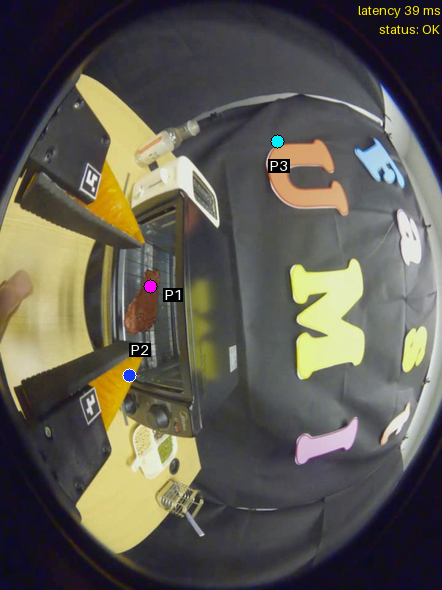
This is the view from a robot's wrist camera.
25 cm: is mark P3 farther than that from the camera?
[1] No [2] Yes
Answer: 2
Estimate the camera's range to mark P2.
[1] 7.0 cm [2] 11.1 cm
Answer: 2
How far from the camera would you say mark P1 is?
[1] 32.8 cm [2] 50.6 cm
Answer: 1
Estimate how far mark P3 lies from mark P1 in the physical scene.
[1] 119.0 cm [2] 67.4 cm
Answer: 2
